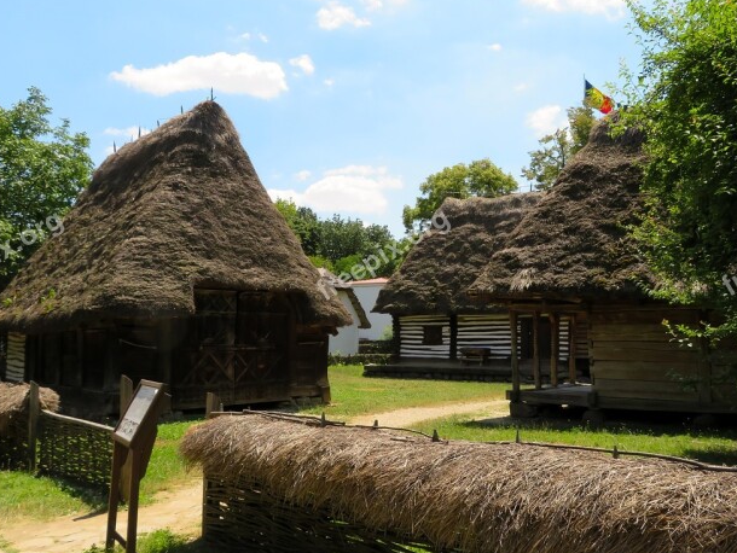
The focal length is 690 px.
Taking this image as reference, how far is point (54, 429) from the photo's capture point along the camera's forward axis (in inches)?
363

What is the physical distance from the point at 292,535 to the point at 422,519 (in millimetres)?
1634

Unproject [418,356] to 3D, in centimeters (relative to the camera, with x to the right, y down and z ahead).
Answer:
(197, 315, 2671)

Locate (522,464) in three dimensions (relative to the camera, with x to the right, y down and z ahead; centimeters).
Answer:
(83, 101, 362)

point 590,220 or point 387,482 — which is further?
point 590,220

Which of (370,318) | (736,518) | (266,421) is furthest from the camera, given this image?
(370,318)

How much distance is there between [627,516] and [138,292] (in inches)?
434

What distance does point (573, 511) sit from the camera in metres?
3.15

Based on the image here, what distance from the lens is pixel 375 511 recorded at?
404 centimetres

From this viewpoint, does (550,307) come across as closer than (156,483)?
No

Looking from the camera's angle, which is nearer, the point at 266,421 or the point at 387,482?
the point at 387,482

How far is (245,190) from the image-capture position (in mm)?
16238

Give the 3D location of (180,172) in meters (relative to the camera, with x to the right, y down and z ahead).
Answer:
(-4.14, -2.31, 15.59)

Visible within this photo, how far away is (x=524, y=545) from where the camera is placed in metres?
3.24

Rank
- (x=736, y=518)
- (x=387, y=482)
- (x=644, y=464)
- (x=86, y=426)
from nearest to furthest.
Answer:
(x=736, y=518)
(x=644, y=464)
(x=387, y=482)
(x=86, y=426)

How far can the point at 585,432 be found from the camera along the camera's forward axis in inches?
434

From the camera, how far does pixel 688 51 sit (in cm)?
691

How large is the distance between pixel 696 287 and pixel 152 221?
10.2m

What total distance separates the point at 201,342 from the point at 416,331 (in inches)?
541

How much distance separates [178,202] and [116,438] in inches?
379

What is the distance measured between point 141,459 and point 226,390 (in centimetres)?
911

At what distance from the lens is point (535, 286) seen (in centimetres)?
1272

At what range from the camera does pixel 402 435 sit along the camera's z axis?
461cm
